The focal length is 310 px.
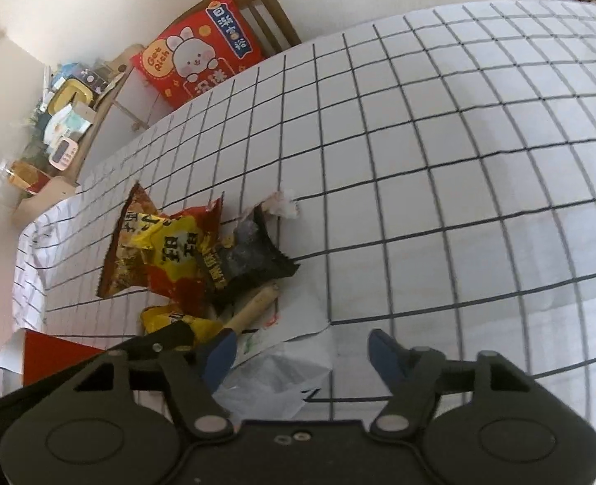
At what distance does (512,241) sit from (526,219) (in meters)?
0.018

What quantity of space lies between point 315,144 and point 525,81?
0.191m

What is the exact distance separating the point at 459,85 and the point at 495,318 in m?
0.185

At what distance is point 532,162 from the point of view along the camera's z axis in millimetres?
155

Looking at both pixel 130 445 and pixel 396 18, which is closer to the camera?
pixel 130 445

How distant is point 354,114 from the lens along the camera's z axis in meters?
0.239

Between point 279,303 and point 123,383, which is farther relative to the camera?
point 279,303

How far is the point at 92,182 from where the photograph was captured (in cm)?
48.7

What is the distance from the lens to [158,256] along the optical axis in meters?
0.211

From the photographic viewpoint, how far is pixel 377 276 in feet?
0.586

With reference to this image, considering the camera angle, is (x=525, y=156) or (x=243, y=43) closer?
(x=525, y=156)

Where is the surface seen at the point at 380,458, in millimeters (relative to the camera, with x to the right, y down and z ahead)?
(15, 39, 45)

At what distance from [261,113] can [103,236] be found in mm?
279

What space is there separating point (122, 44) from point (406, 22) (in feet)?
3.184

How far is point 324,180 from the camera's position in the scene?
0.226 m

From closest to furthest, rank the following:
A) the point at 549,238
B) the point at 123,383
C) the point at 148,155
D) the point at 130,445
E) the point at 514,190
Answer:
the point at 130,445 < the point at 123,383 < the point at 549,238 < the point at 514,190 < the point at 148,155

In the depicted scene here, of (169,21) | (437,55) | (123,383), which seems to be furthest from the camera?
(169,21)

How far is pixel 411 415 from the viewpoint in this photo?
0.056 meters

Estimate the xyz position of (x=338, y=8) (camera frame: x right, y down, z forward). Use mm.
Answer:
(117, -719, 733)

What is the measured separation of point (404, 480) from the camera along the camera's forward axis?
1.51 inches

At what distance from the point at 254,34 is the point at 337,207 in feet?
2.698

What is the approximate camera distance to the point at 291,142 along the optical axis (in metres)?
0.259

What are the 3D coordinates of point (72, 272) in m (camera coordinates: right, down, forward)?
(-0.368, 0.042, 0.402)
